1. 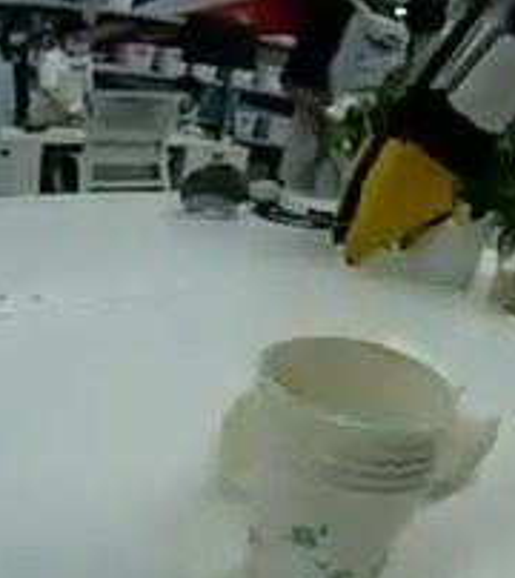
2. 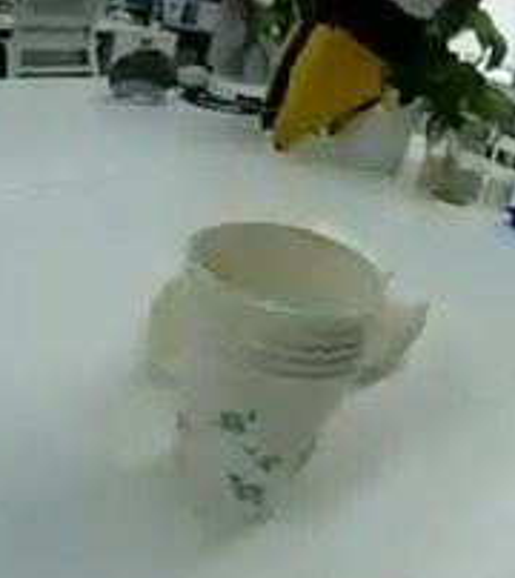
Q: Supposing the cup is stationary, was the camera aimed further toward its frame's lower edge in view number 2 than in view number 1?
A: Yes.
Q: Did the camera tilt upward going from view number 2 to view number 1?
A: Yes.
